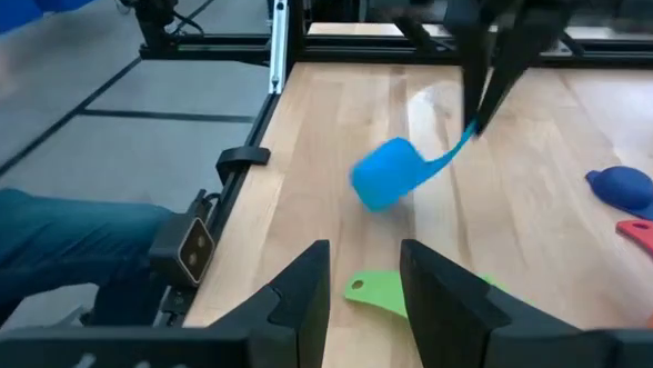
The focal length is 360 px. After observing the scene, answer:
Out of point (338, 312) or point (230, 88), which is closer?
point (338, 312)

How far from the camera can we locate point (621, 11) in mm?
187

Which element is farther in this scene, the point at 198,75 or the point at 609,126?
the point at 198,75

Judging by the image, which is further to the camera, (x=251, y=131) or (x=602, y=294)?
(x=251, y=131)

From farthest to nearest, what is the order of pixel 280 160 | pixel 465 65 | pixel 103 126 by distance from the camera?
pixel 103 126 > pixel 280 160 > pixel 465 65

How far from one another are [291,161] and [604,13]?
30.3cm

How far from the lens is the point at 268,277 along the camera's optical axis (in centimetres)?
30.5

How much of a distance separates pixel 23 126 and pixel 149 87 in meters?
0.70

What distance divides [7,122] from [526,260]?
2.66 metres

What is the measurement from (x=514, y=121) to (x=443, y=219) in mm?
209

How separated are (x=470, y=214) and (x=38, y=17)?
11.356 feet

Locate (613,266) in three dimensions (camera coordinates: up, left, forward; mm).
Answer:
(-70, -244, 300)

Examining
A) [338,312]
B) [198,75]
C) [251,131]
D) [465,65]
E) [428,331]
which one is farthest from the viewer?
[198,75]

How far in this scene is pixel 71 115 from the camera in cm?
208.0

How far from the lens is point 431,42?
570 millimetres

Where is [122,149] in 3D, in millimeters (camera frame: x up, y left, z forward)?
(174, 1034, 1828)

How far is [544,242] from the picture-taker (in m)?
0.32

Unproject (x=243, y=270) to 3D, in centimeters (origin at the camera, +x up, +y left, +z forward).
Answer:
(-7.5, 7.2, 31.1)

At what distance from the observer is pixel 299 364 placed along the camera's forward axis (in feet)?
0.20

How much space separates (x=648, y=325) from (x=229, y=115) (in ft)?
6.56

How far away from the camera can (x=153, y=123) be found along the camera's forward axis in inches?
78.63

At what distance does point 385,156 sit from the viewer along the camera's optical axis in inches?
11.63

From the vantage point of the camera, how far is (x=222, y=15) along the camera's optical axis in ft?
10.55
